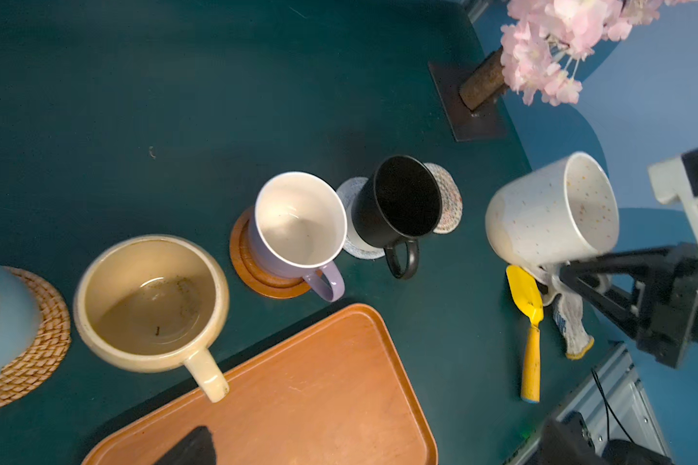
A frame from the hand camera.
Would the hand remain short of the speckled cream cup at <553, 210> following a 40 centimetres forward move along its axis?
no
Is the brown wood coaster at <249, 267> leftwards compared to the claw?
yes
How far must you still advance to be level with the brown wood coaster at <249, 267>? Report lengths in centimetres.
22.8
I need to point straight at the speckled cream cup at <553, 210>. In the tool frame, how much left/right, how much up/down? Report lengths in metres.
right 0.152; down 0.023
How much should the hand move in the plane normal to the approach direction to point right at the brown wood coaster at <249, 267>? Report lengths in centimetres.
left 13.5; down 9.9
